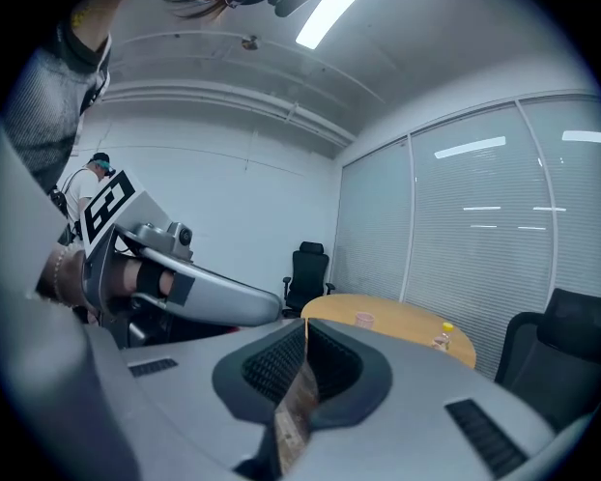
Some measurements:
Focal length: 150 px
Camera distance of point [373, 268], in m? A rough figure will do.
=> 1.40 m
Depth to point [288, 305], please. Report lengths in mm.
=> 1538 mm
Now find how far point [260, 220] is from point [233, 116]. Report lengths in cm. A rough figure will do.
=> 157 cm
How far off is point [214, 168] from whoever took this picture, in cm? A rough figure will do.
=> 159 cm
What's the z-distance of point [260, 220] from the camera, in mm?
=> 1849 mm
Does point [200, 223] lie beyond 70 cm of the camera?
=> yes
